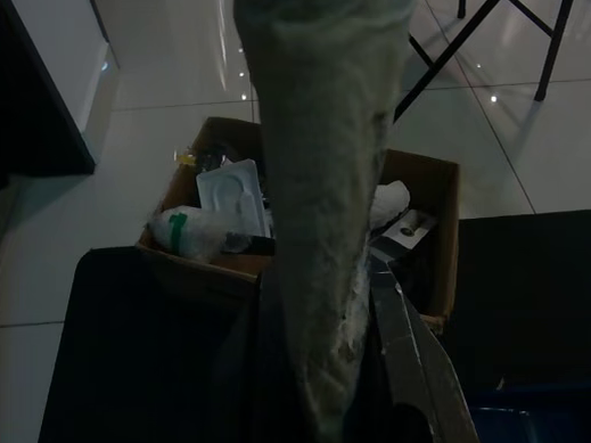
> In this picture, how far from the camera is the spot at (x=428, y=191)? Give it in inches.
28.2in
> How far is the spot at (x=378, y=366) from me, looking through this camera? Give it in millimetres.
66mm
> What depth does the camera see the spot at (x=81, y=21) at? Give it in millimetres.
903mm
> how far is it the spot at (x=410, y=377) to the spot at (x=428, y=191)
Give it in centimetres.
68.5cm
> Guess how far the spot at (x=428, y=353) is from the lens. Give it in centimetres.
6.8cm
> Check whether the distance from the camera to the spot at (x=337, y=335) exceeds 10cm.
No
